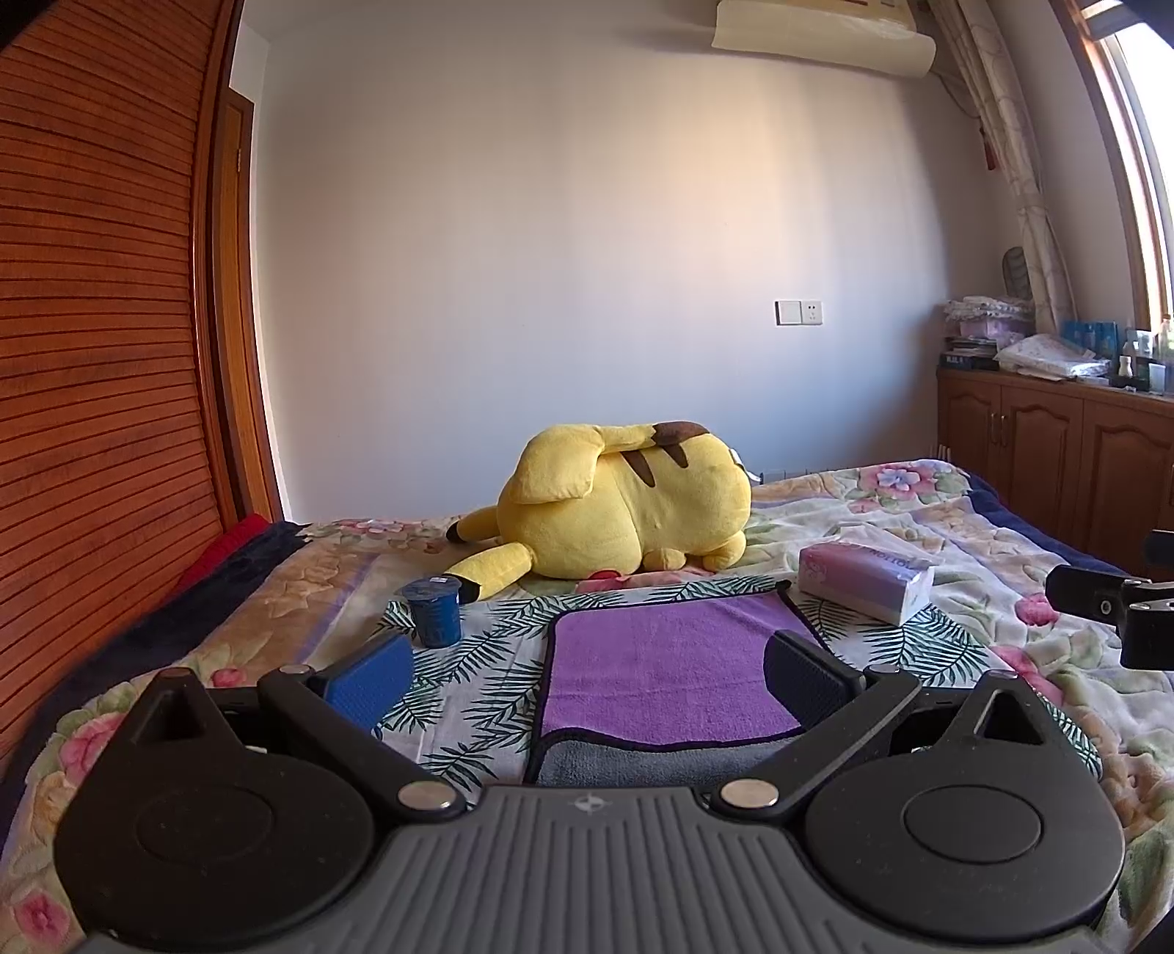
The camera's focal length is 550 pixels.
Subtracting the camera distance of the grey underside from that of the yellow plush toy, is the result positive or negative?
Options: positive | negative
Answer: positive
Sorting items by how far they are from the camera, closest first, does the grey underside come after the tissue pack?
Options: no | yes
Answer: no
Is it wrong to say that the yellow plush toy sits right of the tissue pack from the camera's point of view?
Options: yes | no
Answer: yes
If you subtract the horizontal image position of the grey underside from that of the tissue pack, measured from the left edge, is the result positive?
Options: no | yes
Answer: yes
